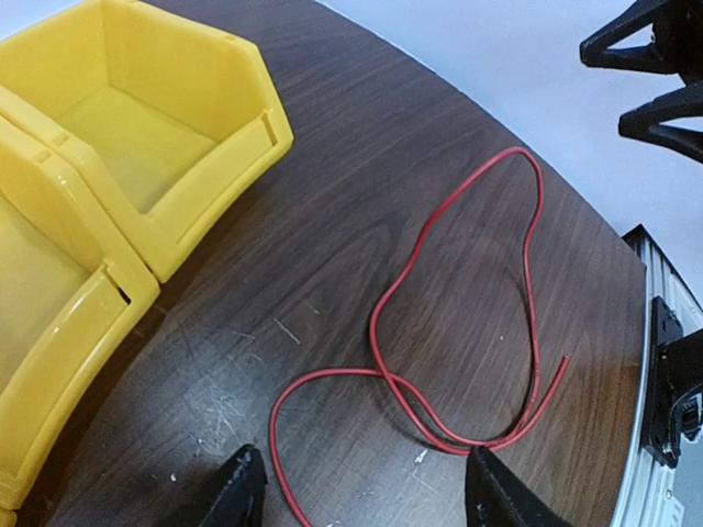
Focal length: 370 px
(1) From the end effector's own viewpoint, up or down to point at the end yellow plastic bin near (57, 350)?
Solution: up
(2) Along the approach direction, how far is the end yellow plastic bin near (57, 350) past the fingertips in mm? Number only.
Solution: 20
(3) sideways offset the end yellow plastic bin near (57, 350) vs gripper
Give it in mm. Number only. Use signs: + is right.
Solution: -115
